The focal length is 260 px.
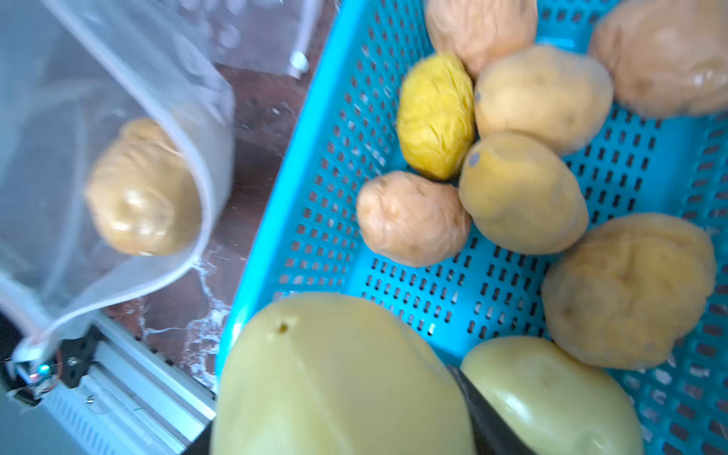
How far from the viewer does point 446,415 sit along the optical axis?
6.0cm

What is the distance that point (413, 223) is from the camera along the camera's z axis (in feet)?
0.57

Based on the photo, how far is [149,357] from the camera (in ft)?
0.97

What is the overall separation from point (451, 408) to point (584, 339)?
130 mm

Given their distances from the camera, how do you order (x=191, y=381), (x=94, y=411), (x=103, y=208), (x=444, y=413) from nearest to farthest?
(x=444, y=413), (x=103, y=208), (x=191, y=381), (x=94, y=411)

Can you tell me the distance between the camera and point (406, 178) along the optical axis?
183mm

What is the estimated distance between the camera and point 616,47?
0.16 meters

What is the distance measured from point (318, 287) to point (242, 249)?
0.422 ft

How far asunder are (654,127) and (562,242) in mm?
127

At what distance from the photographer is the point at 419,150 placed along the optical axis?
189 millimetres

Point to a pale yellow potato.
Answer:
[334, 374]

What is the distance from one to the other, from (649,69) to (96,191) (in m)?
0.34

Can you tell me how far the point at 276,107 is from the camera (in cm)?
28.7

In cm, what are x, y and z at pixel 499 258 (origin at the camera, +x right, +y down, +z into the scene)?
(11.5, 2.2, 20.3)

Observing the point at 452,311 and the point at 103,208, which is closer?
the point at 103,208

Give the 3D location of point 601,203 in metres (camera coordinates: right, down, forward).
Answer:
(0.183, -0.018, 0.189)

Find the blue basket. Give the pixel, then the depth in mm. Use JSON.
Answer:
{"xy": [314, 118], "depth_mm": 150}

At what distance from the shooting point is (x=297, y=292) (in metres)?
0.18

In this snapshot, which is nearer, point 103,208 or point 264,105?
point 103,208
